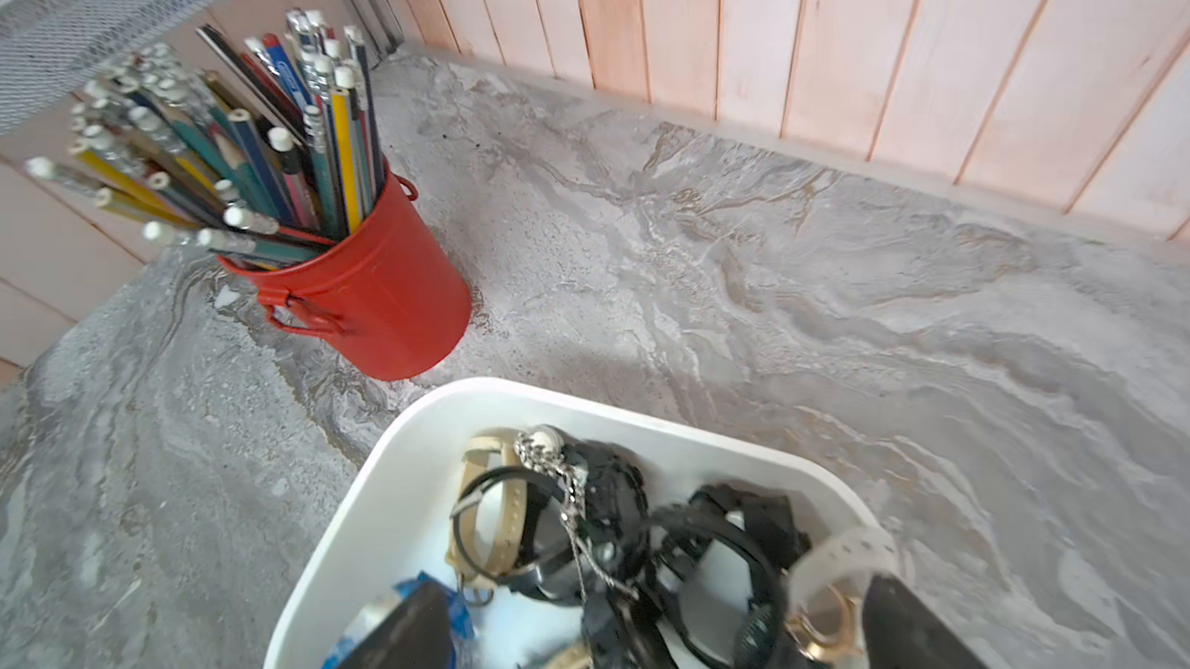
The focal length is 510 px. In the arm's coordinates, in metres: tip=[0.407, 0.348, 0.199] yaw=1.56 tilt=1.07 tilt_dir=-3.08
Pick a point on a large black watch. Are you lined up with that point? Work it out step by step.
Large black watch: pixel (713, 574)
Spot straight below the gripper: (705, 662)
Offset right in the image ≈ 0.005 m
Offset up in the image ≈ 0.036 m
Image right, in the arm's axes = (cos(yaw), sin(yaw)) = (cos(1.56), sin(1.56)) = (0.011, 1.000)
Image up, in the arm's axes = (-sin(yaw), cos(yaw)) = (-1.000, 0.011)
Move = offset right × image right + offset up × image up = 0.005 × (0.011, 1.000) + 0.036 × (-1.000, 0.011) = (-0.036, 0.005) m
Target = tip + move = (0.407, 0.348) + (-0.036, 0.005) = (0.371, 0.353) m
Distance to move = √((-0.036)² + 0.005²) = 0.036 m
Lined up (within 0.02 m)? 0.036 ≥ 0.02, so no
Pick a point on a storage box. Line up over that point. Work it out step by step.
Storage box: pixel (339, 530)
Spot straight below the gripper: (705, 662)
Offset right in the image ≈ -0.169 m
Offset up in the image ≈ 0.046 m
Image right, in the arm's axes = (cos(yaw), sin(yaw)) = (cos(1.56), sin(1.56)) = (0.011, 1.000)
Image up, in the arm's axes = (-sin(yaw), cos(yaw)) = (-1.000, 0.011)
Move = offset right × image right + offset up × image up = -0.169 × (0.011, 1.000) + 0.046 × (-1.000, 0.011) = (-0.048, -0.168) m
Target = tip + move = (0.407, 0.348) + (-0.048, -0.168) = (0.359, 0.180) m
Distance to move = √((-0.048)² + (-0.168)²) = 0.175 m
Lined up before the move (within 0.02 m)? 0.175 ≥ 0.02, so no
